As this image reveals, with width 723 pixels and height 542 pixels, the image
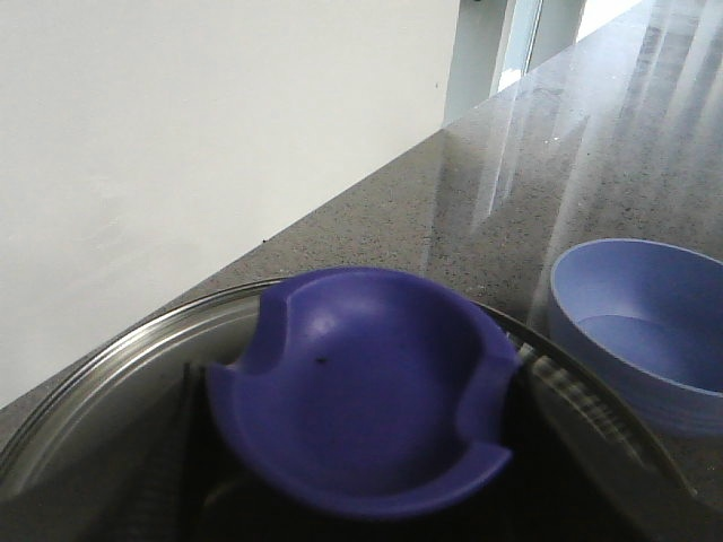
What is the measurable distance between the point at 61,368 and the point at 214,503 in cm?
29.1

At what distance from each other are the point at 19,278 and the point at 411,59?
43.9 centimetres

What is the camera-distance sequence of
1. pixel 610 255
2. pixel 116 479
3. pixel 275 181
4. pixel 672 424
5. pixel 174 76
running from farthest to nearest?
1. pixel 275 181
2. pixel 610 255
3. pixel 174 76
4. pixel 672 424
5. pixel 116 479

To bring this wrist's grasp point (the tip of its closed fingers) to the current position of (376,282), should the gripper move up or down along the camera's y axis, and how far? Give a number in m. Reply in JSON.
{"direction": "up", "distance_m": 0.025}

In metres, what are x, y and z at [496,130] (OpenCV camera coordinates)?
(0.175, -0.154, 0.728)

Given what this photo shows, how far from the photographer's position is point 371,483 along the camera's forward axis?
93mm

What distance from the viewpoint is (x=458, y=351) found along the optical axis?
4.48 inches

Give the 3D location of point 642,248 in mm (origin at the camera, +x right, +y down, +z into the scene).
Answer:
(201, 0, 402)

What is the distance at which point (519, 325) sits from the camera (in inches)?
8.01

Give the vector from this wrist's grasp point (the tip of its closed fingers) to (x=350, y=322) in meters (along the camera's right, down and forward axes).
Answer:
(-0.002, -0.017, 0.004)

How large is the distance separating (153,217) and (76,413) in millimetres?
227

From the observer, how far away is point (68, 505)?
6.5 centimetres

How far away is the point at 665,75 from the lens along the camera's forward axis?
3.263 feet

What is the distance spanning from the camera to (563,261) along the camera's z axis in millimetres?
376

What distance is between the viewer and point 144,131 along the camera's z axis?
0.340 meters

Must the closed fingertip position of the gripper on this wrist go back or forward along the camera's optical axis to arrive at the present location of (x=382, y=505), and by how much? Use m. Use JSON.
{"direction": "back", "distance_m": 0.032}

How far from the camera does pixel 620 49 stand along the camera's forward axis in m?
1.131

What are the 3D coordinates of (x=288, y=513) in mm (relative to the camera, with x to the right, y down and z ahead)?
(-16, 59, 124)

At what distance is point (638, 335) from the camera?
1.308ft

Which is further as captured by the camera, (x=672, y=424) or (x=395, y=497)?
(x=672, y=424)

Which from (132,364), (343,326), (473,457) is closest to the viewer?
(473,457)

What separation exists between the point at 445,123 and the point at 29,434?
0.661 metres

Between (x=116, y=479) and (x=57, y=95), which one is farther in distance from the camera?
(x=57, y=95)

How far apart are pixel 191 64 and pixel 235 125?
0.194 feet

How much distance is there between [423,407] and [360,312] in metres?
0.025

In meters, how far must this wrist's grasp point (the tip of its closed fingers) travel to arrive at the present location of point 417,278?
0.031

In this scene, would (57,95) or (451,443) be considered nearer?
(451,443)
